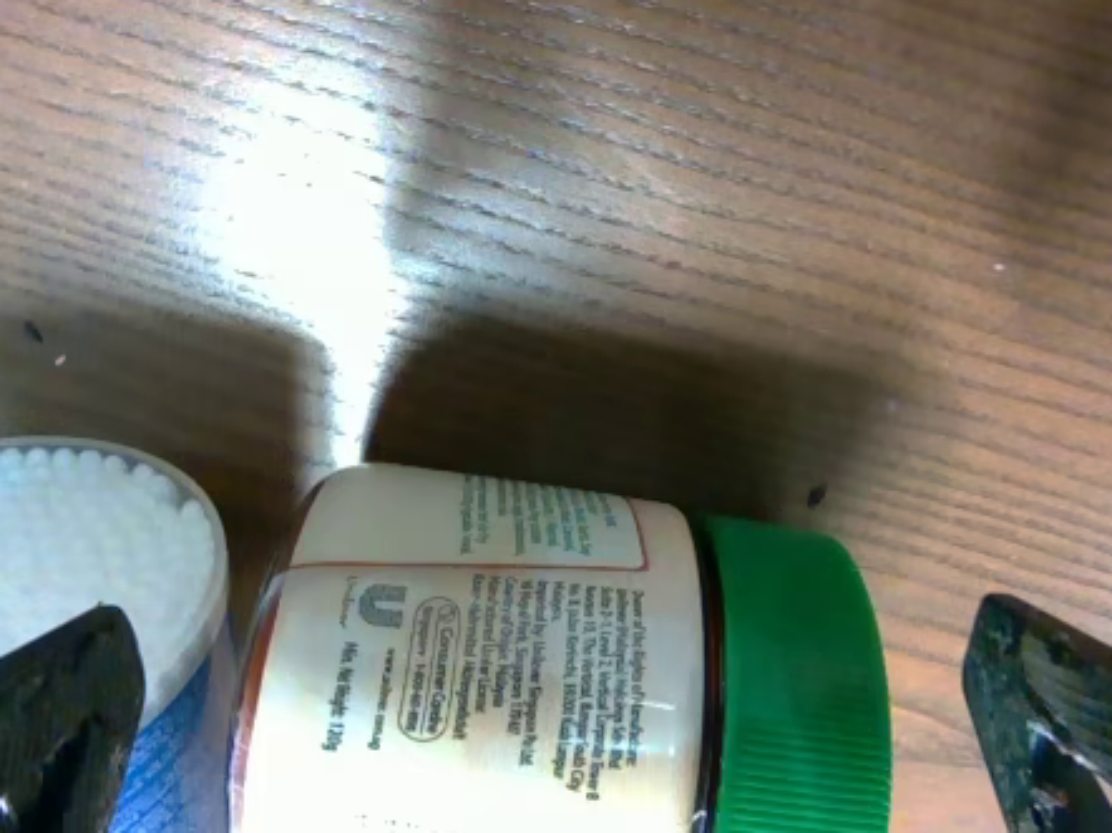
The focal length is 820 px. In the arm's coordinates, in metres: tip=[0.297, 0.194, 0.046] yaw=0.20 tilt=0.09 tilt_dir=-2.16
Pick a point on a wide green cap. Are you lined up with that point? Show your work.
Wide green cap: at (806, 753)
Where the gripper would land: (541, 620)
Error right in the image ~ 0.033 m
Error up in the image ~ -0.013 m
Image right, in the arm's axes = (cos(yaw), sin(yaw)) = (cos(0.20), sin(0.20)) = (0.980, 0.199)
Image up, in the arm's axes = (-sin(yaw), cos(yaw)) = (-0.199, 0.980)
Move = error right * image right + error up * image up = 0.033 * (0.980, 0.199) + (-0.013) * (-0.199, 0.980) = (0.035, -0.006) m
Goal = tip + move = (0.297, 0.194) + (0.035, -0.006) = (0.332, 0.188) m
Length of the move = sqrt(0.035**2 + (-0.006)**2) = 0.036 m
Lined up (within 0.02 m)? 0.036 >= 0.02, so no
